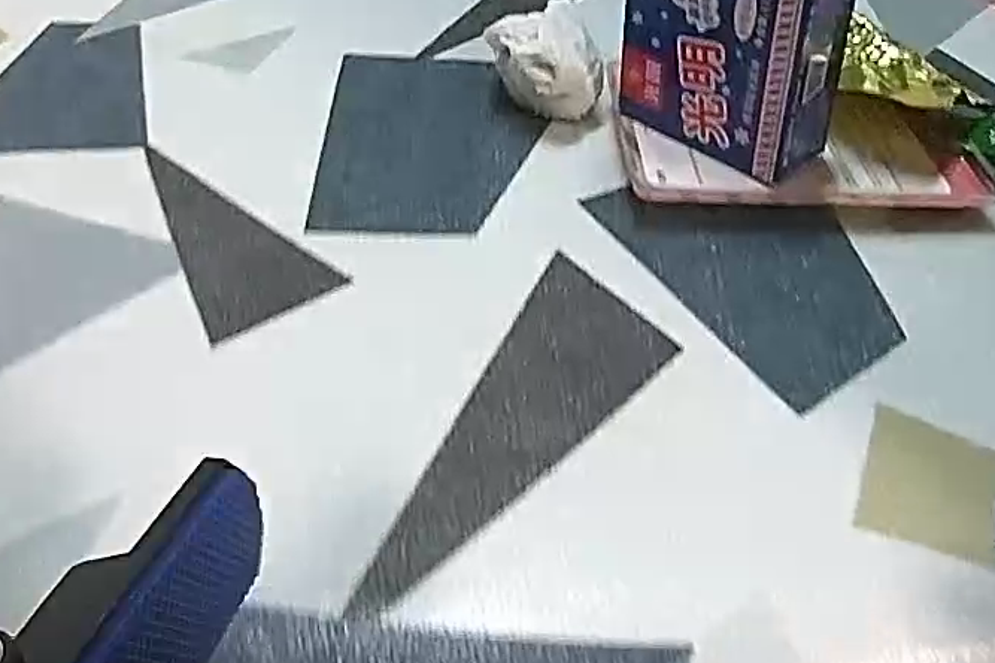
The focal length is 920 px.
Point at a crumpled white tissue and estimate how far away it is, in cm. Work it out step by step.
Location: (548, 58)
Opposite edges: (525, 13), (577, 124)
Apparent size = sqrt((577 - 525)**2 + (124 - 13)**2) = 123 px
Real size ~ 5.3 cm
Depth = focal length * real size / apparent size = 920 * 5.3 / 123 = 39.6 cm
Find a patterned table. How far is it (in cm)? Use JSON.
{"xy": [363, 338], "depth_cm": 28.0}
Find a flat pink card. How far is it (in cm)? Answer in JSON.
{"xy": [810, 176], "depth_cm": 36.4}
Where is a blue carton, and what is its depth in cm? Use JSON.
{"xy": [730, 27], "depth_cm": 33.4}
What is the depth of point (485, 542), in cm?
22.4
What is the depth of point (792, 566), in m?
0.226
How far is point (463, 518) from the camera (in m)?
0.229
